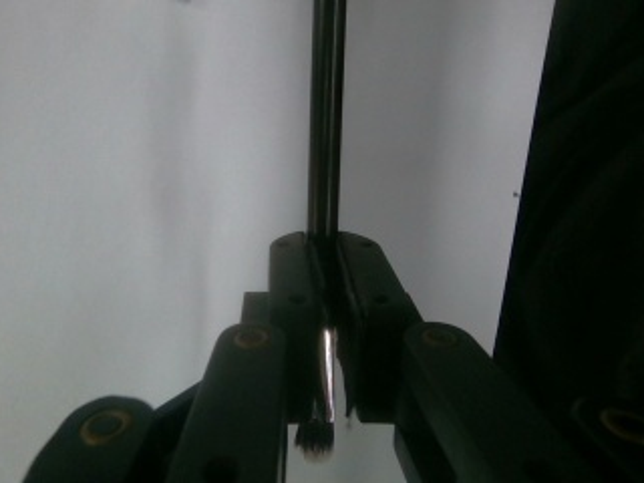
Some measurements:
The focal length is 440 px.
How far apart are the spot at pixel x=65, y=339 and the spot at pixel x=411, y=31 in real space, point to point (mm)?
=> 172 mm
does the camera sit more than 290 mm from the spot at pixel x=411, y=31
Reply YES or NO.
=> NO
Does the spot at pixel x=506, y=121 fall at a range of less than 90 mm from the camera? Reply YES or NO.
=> NO
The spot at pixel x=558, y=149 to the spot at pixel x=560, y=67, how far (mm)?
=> 45 mm
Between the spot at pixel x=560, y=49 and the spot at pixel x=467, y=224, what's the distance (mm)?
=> 144 mm
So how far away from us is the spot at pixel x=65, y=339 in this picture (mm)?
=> 145 mm
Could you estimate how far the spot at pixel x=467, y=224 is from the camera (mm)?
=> 178 mm
